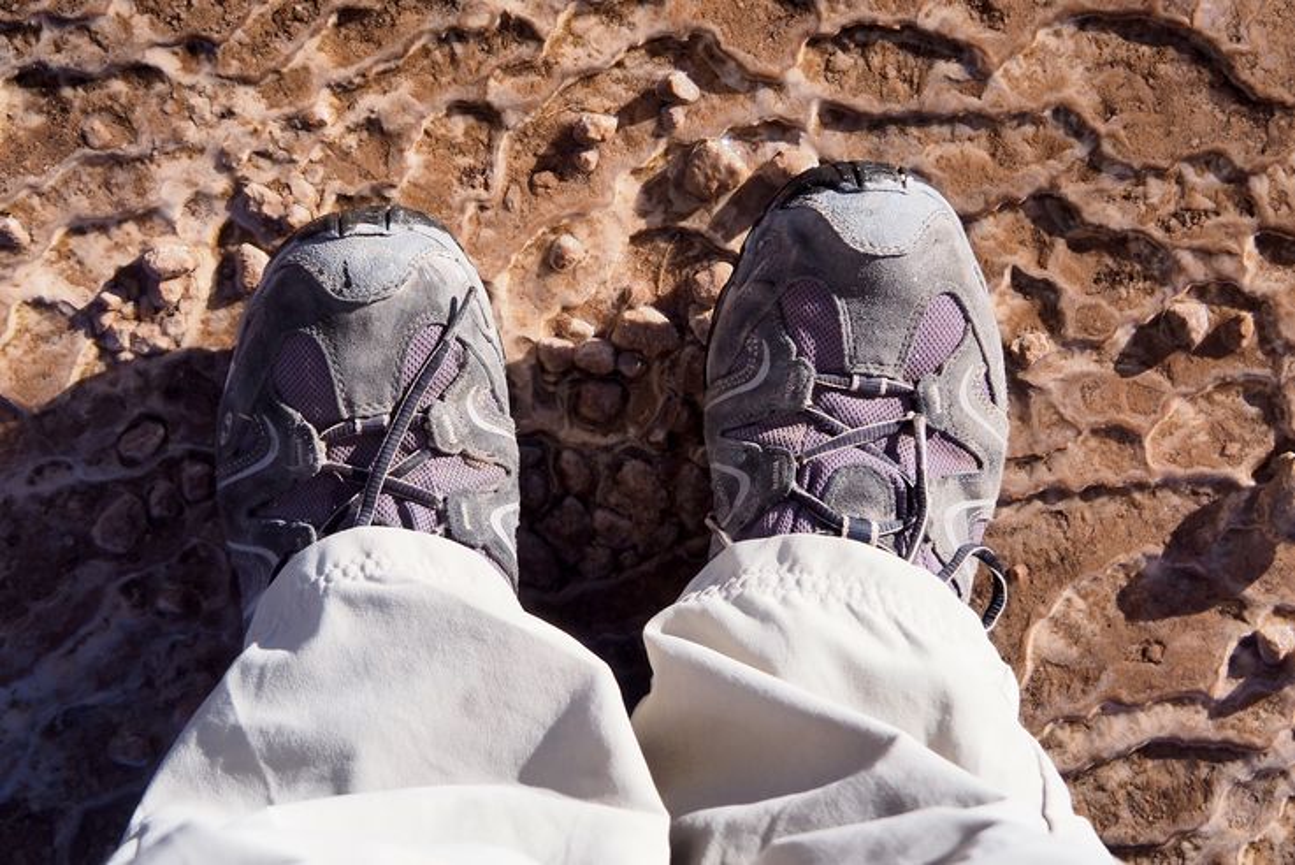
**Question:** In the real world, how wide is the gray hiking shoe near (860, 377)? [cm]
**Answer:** about 10.3 centimetres

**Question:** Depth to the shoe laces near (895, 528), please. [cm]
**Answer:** about 65.9 centimetres

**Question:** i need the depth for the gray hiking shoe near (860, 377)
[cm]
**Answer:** about 68.6 centimetres

